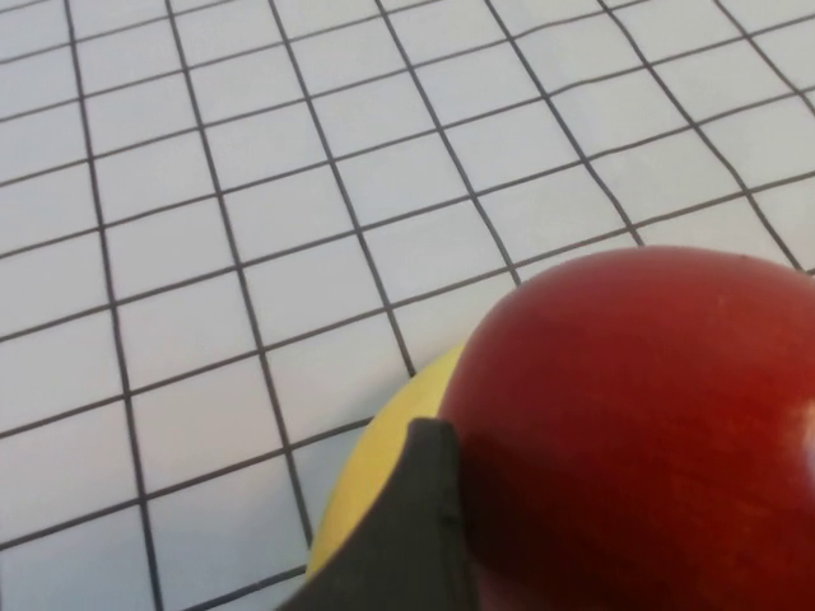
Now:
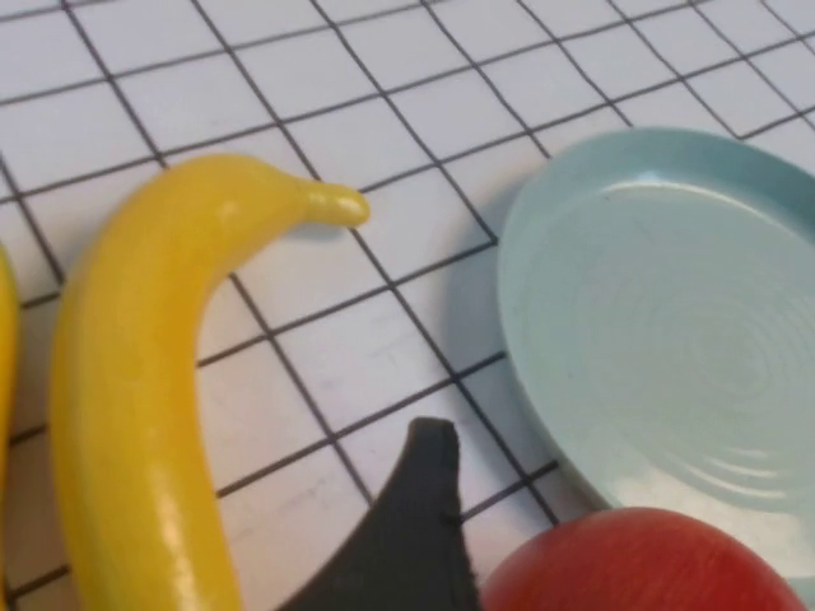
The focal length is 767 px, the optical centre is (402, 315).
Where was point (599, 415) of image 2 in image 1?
out of view
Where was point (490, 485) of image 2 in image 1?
out of view
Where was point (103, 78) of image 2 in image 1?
out of view
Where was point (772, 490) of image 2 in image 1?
out of view
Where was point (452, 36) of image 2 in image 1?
out of view
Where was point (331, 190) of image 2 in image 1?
out of view
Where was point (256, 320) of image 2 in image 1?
out of view
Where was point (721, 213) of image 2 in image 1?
out of view
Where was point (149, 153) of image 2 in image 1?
out of view
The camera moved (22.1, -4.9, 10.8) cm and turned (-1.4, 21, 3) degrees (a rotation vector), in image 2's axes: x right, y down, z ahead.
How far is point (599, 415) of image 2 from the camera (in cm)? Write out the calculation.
Same point in image 1: out of view, so can't triangulate
Estimated depth ≈ 24.4 cm
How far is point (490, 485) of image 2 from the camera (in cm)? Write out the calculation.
Same point in image 1: out of view, so can't triangulate
Estimated depth ≈ 23.1 cm
